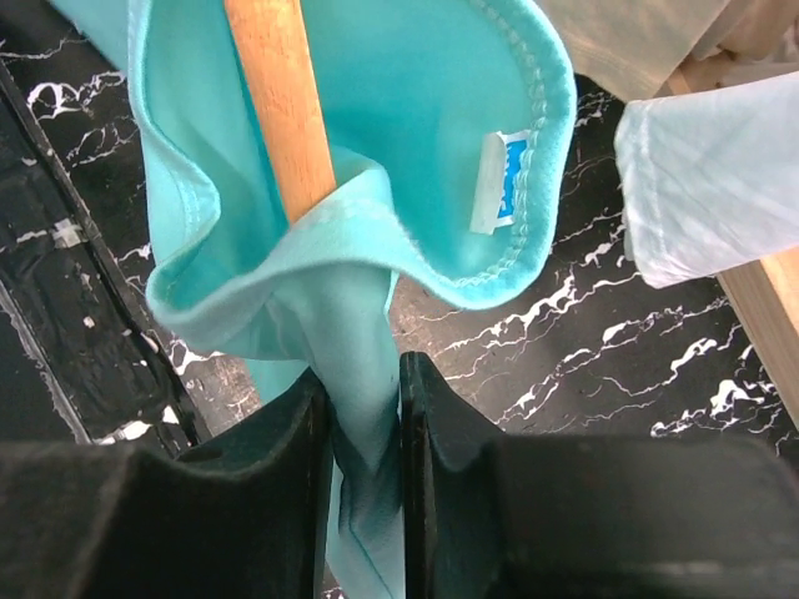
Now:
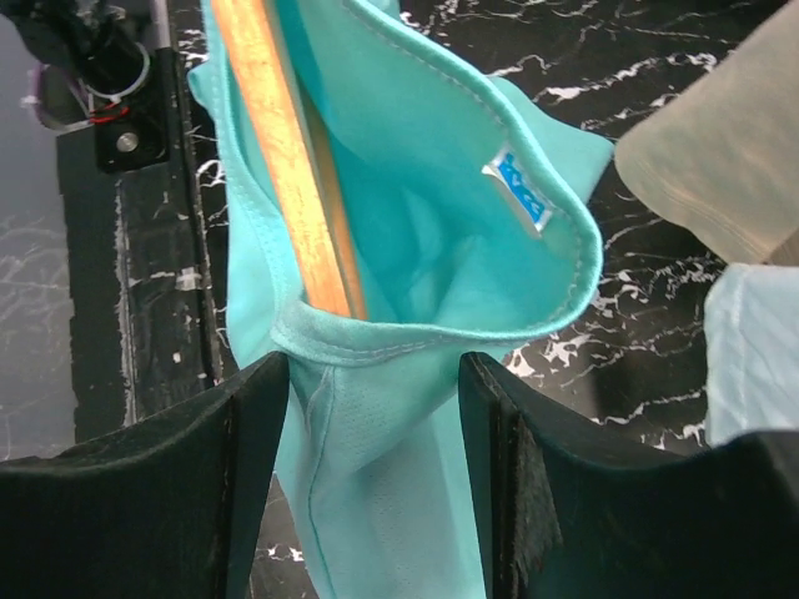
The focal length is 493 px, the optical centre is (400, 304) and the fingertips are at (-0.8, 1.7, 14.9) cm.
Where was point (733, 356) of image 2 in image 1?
[646, 181]
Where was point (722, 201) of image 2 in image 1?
[619, 45]
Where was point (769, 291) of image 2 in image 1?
[673, 119]
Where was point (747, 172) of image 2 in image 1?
[644, 13]
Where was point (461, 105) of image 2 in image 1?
out of view
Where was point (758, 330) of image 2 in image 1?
[666, 154]
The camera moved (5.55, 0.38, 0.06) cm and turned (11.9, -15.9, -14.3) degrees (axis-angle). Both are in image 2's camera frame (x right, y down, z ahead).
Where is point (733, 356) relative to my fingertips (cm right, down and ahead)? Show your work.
In image 1: (646, 181)
Lens distortion: small
Without the rotation = (646, 181) rotated by (-11.9, 15.9, 14.3) degrees = (858, 366)
Parallax in x = 858 - 733 = 125 px
Pixels from centre = 858 - 400 = 458 px
Depth = (focal length * move right - pixels from centre * move ahead) / parallax = (493 * 5.55 - 458 * 0.06) / 125 = (2736.15 - 27.48) / 125 = 2708.67 / 125 = 21.7 cm
Right of the camera ~ 14.9 cm
Down from the camera ~ 2.3 cm
From the fingertips = (right, down, depth) - fingertips = (14.9, 2.3, 21.7) - (-0.8, 1.7, 14.9) = (15.7, 0.6, 6.8) cm
Between the fingers? no
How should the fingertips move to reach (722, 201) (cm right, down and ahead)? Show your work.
In image 1: (619, 45)
Lens distortion: small
Without the rotation = (619, 45) rotated by (-11.9, 15.9, 14.3) degrees = (839, 212)
Parallax in x = 839 - 722 = 117 px
Pixels from centre = 839 - 400 = 439 px
Depth = (focal length * move right - pixels from centre * move ahead) / parallax = (493 * 5.55 - 439 * 0.06) / 117 = (2736.15 - 26.34) / 117 = 2709.81 / 117 = 23.2 cm
Right of the camera ~ 15.4 cm
Down from the camera ~ -4.9 cm
From the fingertips = (right, down, depth) - fingertips = (15.4, -4.9, 23.2) - (-0.8, 1.7, 14.9) = (16.2, -6.6, 8.3) cm
Between the fingers? no
